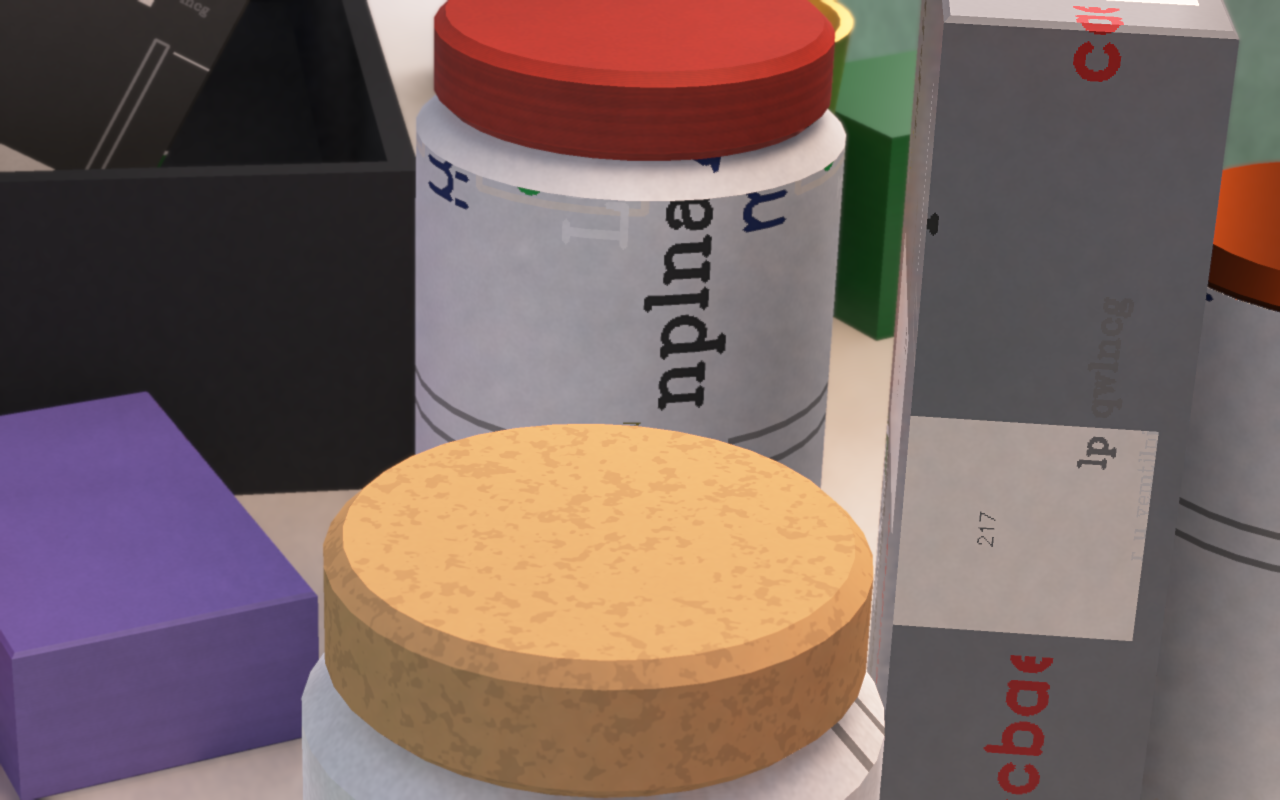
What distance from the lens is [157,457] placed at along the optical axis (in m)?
0.551

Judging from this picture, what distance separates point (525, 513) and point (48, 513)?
0.267 m

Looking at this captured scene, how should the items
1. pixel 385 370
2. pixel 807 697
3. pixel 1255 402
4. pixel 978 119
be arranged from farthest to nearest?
1. pixel 385 370
2. pixel 1255 402
3. pixel 978 119
4. pixel 807 697

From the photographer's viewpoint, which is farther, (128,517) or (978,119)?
(128,517)

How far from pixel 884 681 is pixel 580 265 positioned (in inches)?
3.41

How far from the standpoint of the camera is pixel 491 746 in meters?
0.257

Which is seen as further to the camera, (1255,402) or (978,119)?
(1255,402)

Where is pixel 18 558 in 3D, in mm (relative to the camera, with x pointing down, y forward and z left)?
(30, 510, 116)

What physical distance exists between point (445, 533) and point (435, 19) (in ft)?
0.658

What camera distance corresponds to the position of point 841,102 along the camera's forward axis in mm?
698

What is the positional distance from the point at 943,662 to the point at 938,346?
4.9 centimetres

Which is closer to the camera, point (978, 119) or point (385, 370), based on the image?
point (978, 119)

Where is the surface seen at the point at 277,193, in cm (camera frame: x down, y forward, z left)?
(-4.4, 57.8, 7.7)

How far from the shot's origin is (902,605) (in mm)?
386

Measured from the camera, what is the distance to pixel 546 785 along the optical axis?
0.257 metres

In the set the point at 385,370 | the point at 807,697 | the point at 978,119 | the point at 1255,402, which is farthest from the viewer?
the point at 385,370

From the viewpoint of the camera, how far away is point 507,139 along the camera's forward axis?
0.444 meters

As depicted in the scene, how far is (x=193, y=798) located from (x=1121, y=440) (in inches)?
7.92

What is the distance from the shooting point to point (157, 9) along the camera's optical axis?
0.609 m

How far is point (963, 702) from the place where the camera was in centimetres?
39.2

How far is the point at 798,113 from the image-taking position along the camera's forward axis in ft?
1.468

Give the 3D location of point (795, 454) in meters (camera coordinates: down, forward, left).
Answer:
(0.009, 0.472, -0.027)
